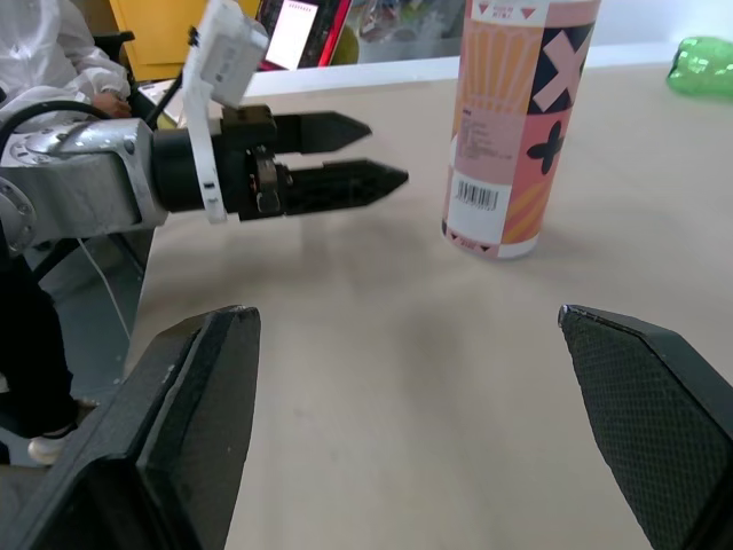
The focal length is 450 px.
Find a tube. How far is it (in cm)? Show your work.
Position in the image: (520, 126)
Endpoints: (453, 119), (566, 131)
Size in pixels = √((566 - 453)² + (131 - 119)²) = 114 px
True size ≈ 6.4 cm
Distance = focal length × true size / size in pixels = 450 × 6.4 / 114 = 25.3 cm
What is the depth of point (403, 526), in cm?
16.4
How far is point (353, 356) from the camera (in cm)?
23.2
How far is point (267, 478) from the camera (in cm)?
18.1
